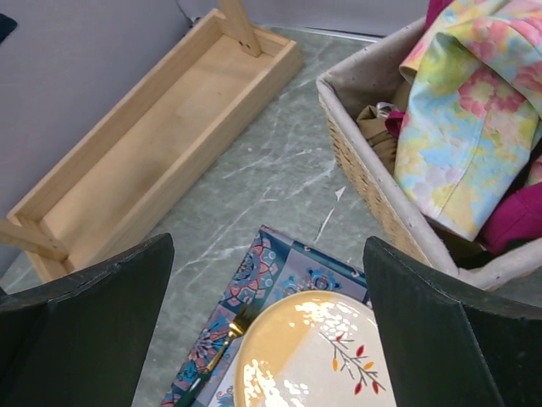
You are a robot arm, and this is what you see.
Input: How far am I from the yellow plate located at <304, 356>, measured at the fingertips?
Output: 30.9 centimetres.
